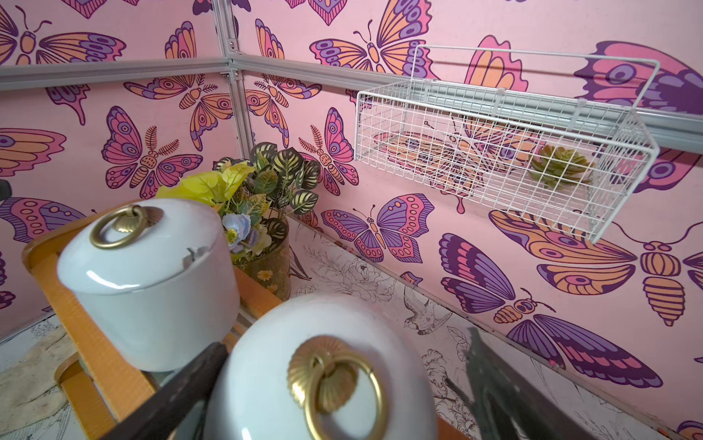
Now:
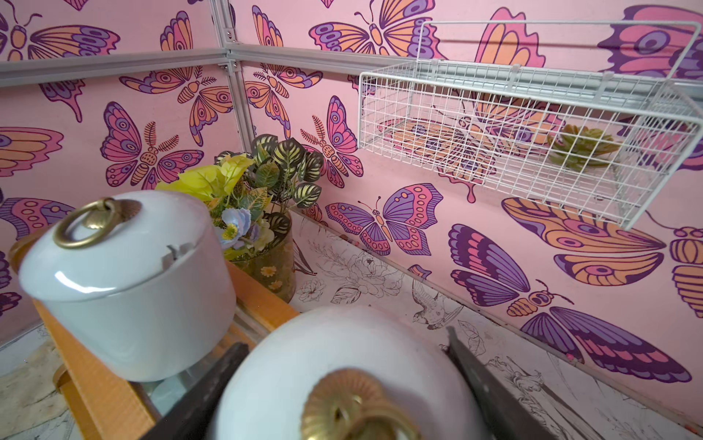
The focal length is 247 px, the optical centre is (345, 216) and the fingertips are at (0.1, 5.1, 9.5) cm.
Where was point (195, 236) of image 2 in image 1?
[210, 240]
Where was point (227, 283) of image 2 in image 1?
[233, 284]
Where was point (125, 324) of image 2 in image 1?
[145, 317]
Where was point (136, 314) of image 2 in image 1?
[154, 309]
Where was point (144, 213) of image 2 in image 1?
[166, 219]
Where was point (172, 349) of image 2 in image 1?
[181, 343]
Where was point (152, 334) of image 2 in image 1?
[167, 327]
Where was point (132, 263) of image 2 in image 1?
[157, 263]
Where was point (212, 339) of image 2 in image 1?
[217, 336]
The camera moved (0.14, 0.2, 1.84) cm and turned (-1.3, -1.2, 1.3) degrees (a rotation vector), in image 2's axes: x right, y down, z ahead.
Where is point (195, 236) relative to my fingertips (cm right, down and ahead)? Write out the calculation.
Match in image 1: (210, 240)
Lens distortion: small
Without the rotation = (210, 240) rotated by (1.3, 1.2, -1.3) degrees = (217, 237)
Disparity in x = 217 - 195 = 22 px
Pixels from centre = 217 - 345 = -128 px
Depth = (focal length * move right - pixels from centre * move ahead) / disparity = (247 * 0.14 - (-128) * 1.84) / 22 = (34.58 - (-235.52)) / 22 = 270.1 / 22 = 12.3 cm
Right of the camera = (x - centre x) * depth / focal length = (195 - 345) * 12.3 / 247 = -7.5 cm
Down from the camera = (y - centre y) * depth / focal length = (236 - 216) * 12.3 / 247 = 1.0 cm
Offset = (right, down, depth) - fingertips = (-7.5, 1.0, 12.3) - (0.1, 5.1, 9.5) = (-7.6, -4.1, 2.8) cm
If I closed now, would that point be between the fingertips? no
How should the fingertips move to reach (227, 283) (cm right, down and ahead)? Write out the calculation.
Match in image 1: (233, 284)
Lens distortion: small
Without the rotation = (233, 284) rotated by (1.3, 1.2, -1.3) degrees = (241, 280)
Disparity in x = 241 - 227 = 14 px
Pixels from centre = 241 - 345 = -104 px
Depth = (focal length * move right - pixels from centre * move ahead) / disparity = (247 * 0.14 - (-104) * 1.84) / 14 = (34.58 - (-191.36)) / 14 = 225.94 / 14 = 16.1 cm
Right of the camera: about -7.7 cm
Down from the camera: about 4.1 cm
Offset = (right, down, depth) - fingertips = (-7.7, 4.1, 16.1) - (0.1, 5.1, 9.5) = (-7.8, -1.0, 6.6) cm
If I closed now, would that point be between the fingertips? no
